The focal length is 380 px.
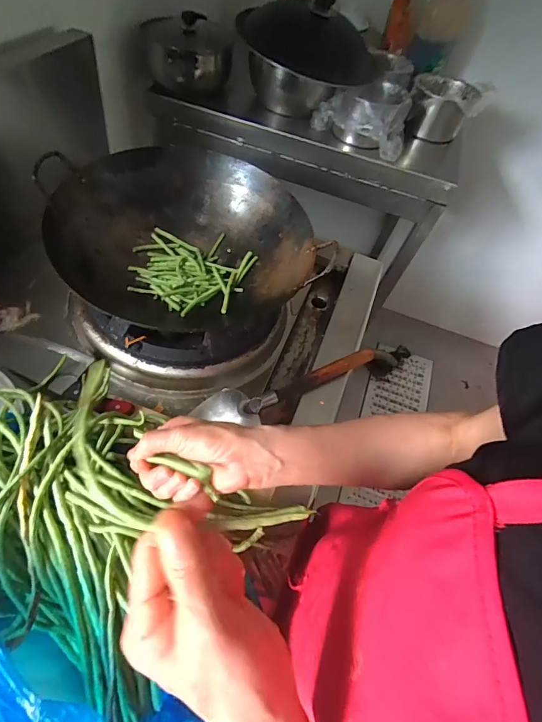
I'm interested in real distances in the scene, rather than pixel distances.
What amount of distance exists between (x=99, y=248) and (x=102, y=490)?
444 millimetres

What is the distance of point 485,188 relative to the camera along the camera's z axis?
1.215m

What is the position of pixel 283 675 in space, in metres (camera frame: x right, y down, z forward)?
(0.005, 0.170, 0.217)

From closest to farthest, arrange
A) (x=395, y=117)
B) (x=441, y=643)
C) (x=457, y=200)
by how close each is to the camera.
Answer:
(x=441, y=643) → (x=395, y=117) → (x=457, y=200)

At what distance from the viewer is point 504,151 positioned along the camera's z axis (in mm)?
1112

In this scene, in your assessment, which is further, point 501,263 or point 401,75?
point 501,263

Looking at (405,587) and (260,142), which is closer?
(405,587)

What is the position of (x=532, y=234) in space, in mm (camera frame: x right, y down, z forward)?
(868, -429, 1379)

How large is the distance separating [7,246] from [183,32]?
2.161 ft

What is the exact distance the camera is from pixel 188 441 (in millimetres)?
354

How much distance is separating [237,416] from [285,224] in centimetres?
36.1

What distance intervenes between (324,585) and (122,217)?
66.9 cm

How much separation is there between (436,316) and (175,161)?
4.521 feet

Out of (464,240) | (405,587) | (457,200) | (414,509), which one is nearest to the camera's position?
(405,587)

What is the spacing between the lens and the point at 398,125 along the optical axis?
87.3cm

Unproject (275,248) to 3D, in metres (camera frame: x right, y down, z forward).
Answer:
(0.003, -0.213, 0.715)

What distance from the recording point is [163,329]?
2.027 feet

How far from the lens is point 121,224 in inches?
27.38

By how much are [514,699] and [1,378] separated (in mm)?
620

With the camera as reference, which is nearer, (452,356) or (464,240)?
(464,240)

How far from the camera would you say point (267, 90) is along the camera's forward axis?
0.896 metres

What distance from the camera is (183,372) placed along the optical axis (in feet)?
2.045

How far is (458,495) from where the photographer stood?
8.97 inches
